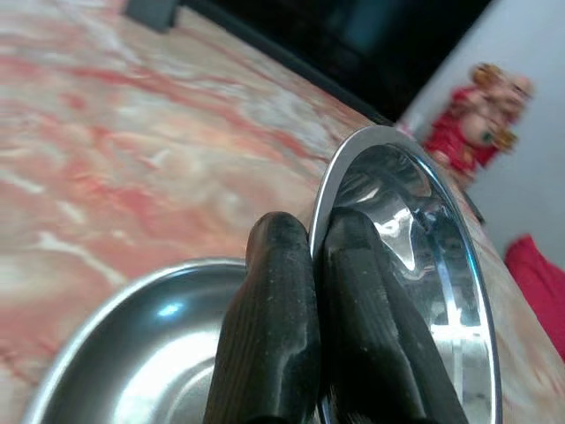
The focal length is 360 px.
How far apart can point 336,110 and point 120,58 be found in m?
0.430

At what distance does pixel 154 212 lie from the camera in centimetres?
26.7

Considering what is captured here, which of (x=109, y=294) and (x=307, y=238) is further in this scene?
(x=109, y=294)

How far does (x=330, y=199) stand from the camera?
3.77 inches

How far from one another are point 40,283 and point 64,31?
34.5cm

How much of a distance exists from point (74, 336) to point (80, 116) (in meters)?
0.229

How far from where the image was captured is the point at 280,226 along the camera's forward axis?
0.083m

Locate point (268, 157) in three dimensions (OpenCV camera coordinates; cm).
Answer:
(-1.7, -6.7, 42.3)

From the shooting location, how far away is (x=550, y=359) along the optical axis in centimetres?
42.1

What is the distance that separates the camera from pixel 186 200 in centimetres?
29.5

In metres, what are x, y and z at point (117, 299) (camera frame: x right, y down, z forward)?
(-0.075, 0.038, 0.162)

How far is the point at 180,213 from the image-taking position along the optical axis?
280mm

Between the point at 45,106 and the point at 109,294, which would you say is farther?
the point at 45,106

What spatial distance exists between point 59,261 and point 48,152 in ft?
0.324

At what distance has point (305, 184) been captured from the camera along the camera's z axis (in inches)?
16.48

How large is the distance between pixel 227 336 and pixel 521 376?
418 millimetres

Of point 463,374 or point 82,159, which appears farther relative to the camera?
point 82,159

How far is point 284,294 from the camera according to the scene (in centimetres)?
6.2

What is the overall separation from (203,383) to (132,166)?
0.184 metres

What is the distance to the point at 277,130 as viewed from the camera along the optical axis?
19.58 inches

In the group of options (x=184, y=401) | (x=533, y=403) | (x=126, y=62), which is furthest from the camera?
(x=126, y=62)

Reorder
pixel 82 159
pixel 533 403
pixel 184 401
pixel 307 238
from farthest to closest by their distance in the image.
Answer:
pixel 533 403
pixel 82 159
pixel 184 401
pixel 307 238

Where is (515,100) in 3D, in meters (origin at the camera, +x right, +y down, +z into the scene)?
(0.864, -0.426, 1.319)
